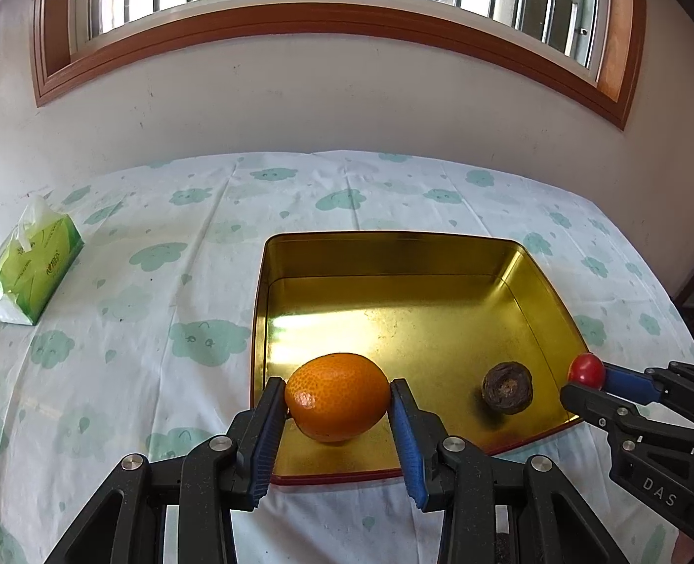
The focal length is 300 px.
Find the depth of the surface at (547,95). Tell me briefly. Depth: 494 mm.
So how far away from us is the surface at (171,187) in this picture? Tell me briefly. Its depth is about 385 mm.
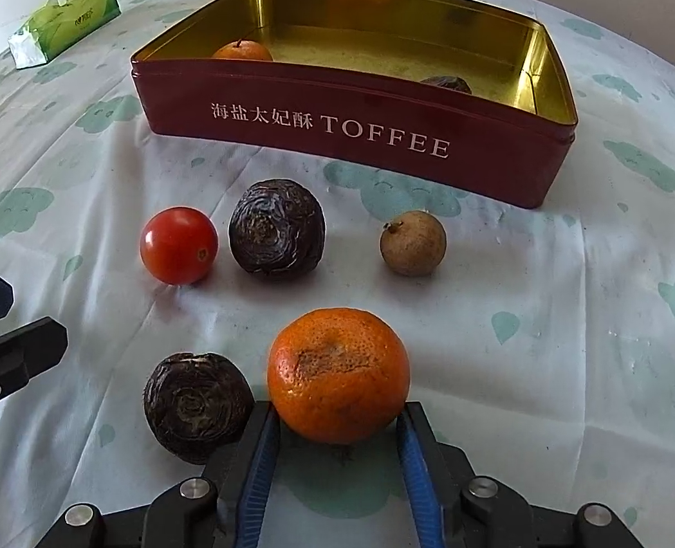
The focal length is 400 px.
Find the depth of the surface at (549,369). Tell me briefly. Depth: 133 mm.
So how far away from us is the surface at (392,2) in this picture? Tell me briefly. Its depth is about 263 mm.
